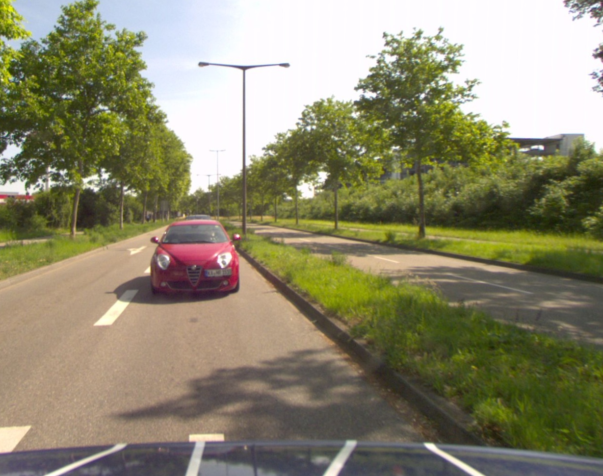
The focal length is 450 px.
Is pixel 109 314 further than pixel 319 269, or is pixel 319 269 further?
pixel 319 269

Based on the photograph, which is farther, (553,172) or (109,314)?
(553,172)

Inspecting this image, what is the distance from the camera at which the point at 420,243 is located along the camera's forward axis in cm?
2365

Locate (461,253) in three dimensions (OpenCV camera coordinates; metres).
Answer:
(5.82, 0.56, 19.20)

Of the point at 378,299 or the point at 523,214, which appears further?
the point at 523,214

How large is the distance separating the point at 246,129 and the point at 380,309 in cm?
2033

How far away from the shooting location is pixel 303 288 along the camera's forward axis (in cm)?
839

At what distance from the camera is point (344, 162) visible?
3518 cm

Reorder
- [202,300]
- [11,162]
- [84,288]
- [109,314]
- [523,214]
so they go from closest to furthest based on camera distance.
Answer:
1. [109,314]
2. [202,300]
3. [84,288]
4. [11,162]
5. [523,214]

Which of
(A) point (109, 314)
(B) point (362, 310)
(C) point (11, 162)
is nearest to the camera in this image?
(B) point (362, 310)

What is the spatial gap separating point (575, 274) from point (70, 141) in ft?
59.9

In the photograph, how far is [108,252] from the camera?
19.3 metres

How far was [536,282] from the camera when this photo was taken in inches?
521

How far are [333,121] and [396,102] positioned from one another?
13.3 meters

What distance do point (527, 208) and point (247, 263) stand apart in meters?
27.5

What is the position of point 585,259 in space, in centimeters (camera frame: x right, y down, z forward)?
(803, 58, 1555)

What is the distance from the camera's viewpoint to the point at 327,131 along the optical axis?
35490 millimetres

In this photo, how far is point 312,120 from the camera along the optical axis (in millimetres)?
37377

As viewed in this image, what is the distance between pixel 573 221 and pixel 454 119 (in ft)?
44.8

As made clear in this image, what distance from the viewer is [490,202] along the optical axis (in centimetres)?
3805

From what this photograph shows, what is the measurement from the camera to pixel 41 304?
7880 millimetres

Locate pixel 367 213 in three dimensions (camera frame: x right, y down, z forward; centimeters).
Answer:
(771, -327, 6219)

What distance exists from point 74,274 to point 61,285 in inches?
76.9
